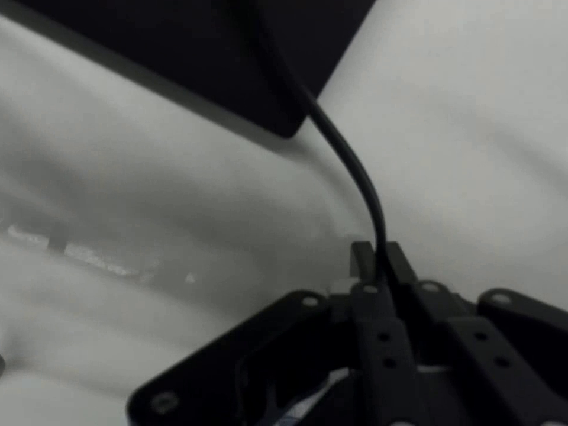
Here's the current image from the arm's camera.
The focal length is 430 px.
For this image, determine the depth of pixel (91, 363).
23.2 cm
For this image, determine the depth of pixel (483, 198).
17.5 cm
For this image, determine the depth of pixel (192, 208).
17.7 cm
